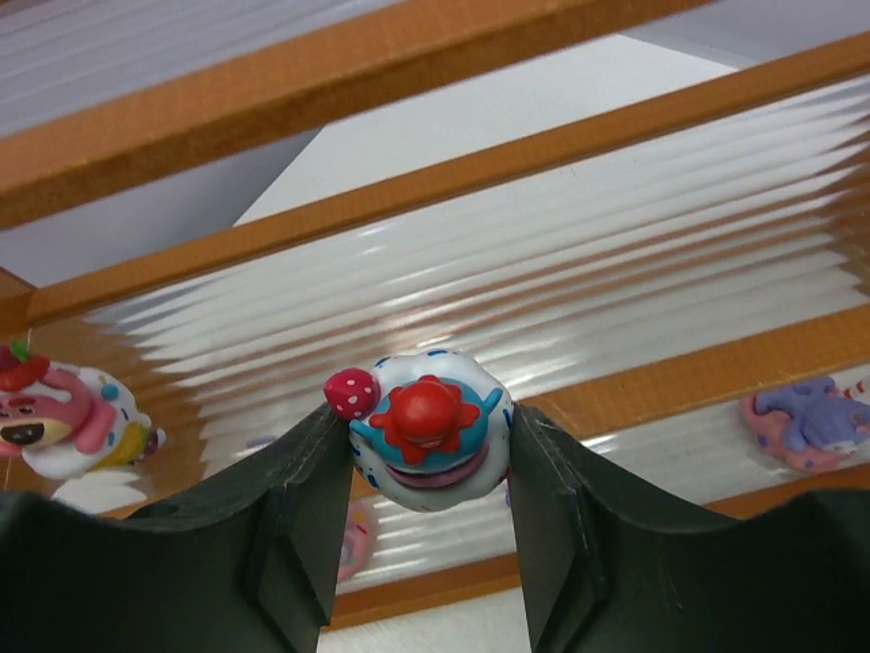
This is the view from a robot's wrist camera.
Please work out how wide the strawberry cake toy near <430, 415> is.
4 cm.
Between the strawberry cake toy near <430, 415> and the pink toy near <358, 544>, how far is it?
24 cm.
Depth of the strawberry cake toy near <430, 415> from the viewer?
11 cm.
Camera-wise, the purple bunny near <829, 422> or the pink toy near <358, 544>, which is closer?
The purple bunny.
